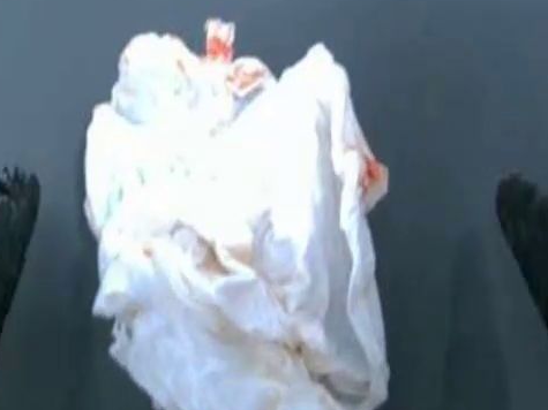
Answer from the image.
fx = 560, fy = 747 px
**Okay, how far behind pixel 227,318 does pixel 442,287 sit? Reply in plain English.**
That's about 0.033 metres.

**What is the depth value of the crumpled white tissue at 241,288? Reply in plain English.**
The camera is 0.093 metres from the crumpled white tissue at 241,288.

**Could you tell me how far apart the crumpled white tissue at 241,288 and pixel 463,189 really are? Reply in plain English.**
Around 0.066 metres.

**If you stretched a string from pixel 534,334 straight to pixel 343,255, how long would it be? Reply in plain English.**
I get 0.052 metres.

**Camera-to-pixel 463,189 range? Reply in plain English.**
Roughly 0.136 metres from the viewpoint.

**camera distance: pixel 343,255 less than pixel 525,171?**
Yes.

